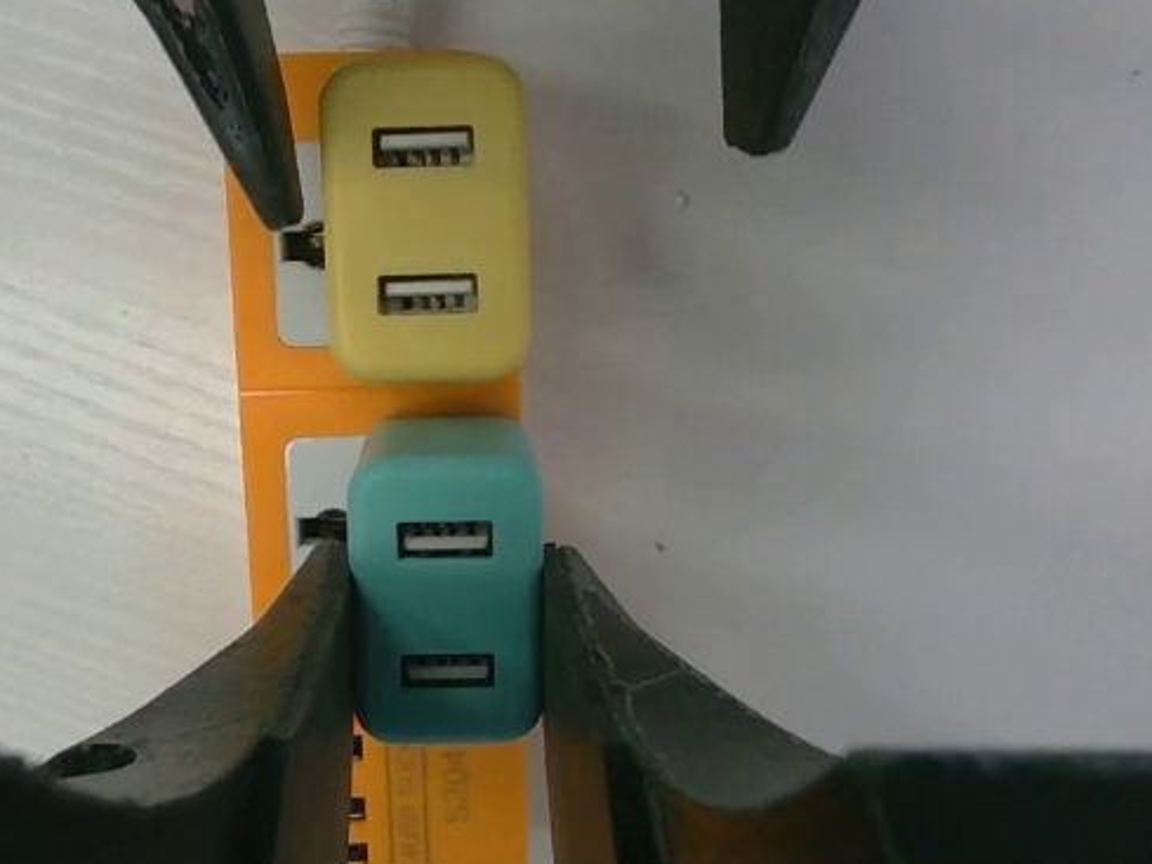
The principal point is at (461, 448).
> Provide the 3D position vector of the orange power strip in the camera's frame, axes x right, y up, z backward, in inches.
(-0.1, -2.5, -7.3)
